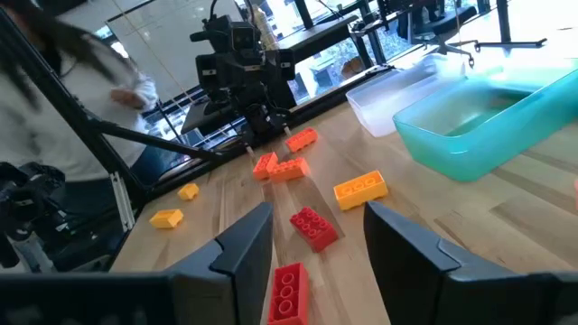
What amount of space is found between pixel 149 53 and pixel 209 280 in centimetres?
369.5

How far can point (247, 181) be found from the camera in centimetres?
60.1

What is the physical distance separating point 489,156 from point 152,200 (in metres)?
0.735

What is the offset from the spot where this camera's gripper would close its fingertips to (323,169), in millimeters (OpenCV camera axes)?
(40, -9, 400)

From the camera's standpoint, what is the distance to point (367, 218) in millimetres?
103

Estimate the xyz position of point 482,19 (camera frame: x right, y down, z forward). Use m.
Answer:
(2.047, -1.575, 3.166)

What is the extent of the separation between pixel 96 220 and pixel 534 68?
0.972m

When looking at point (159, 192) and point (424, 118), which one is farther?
point (159, 192)

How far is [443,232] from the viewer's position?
0.960 ft

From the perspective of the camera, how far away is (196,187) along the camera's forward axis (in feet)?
2.147

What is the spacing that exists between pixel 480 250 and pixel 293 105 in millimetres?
968

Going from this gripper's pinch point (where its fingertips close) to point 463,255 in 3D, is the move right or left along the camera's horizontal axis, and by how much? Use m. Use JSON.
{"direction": "right", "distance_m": 0.028}

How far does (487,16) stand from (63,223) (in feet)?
13.144

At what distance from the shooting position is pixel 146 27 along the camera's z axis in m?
3.085

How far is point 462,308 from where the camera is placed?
5.4 cm

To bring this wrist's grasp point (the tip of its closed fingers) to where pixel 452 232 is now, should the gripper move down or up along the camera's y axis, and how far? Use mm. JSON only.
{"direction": "down", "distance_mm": 49}

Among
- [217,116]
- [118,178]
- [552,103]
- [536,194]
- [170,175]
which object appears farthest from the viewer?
[217,116]

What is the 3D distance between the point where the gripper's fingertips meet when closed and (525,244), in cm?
23.8

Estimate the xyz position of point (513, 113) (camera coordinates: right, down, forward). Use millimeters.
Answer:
(228, -53, 303)

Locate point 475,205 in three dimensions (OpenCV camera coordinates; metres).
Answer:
(0.189, 0.044, 0.304)

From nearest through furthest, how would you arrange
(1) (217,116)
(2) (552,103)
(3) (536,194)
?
(3) (536,194), (2) (552,103), (1) (217,116)

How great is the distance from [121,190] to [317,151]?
480 mm

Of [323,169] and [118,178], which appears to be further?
[118,178]

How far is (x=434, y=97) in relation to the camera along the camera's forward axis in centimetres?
42.4

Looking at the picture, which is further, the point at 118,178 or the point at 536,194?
the point at 118,178

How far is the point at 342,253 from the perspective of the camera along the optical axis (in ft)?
1.074

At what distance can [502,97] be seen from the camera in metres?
0.441
